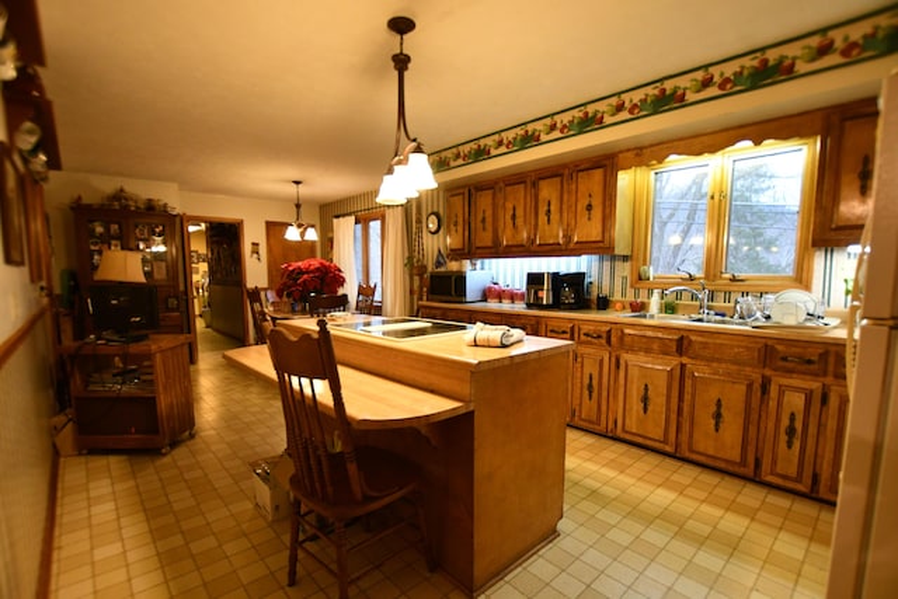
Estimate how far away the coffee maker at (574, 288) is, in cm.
345.1
